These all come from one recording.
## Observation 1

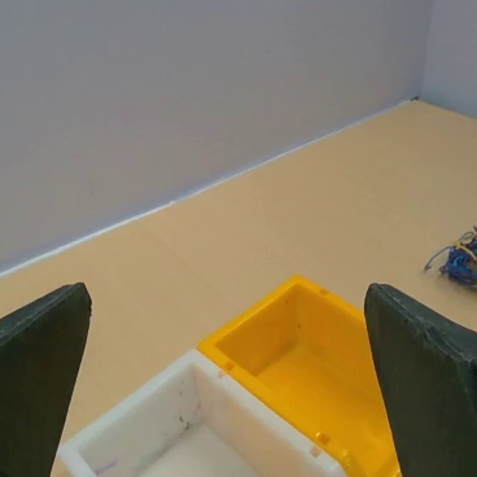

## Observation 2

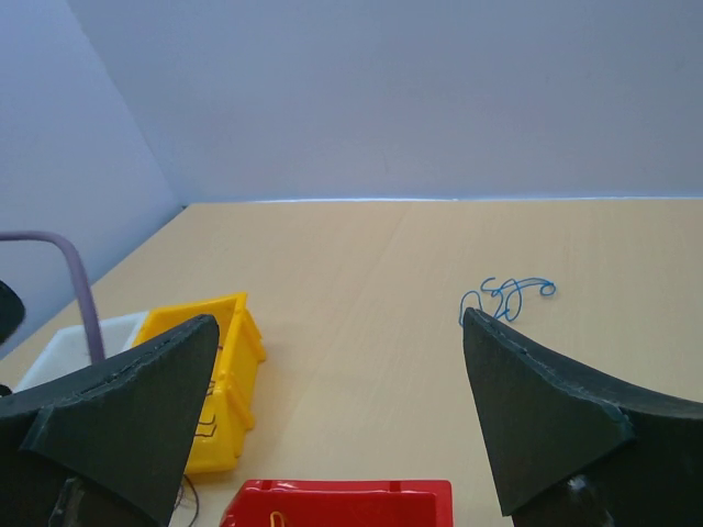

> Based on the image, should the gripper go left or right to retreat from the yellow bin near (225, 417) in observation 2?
right
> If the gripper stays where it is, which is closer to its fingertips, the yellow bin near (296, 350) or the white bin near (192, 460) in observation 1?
the white bin
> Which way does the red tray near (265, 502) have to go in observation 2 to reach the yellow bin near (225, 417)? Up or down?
up
